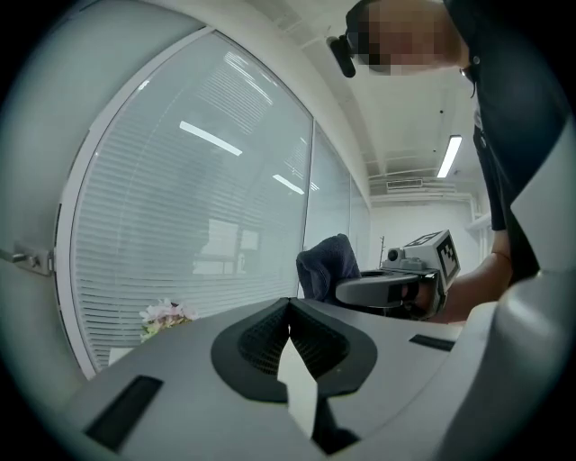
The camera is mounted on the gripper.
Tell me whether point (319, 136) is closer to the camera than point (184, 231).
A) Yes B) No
B)

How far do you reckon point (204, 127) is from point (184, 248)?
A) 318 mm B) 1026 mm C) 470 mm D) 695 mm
C)

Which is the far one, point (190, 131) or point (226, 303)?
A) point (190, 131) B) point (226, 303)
B)

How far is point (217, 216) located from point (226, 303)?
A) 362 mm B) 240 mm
A)

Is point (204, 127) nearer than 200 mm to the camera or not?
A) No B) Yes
A)

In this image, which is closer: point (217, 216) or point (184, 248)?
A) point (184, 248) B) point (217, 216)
A)

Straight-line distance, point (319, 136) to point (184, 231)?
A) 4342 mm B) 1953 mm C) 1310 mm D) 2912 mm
C)

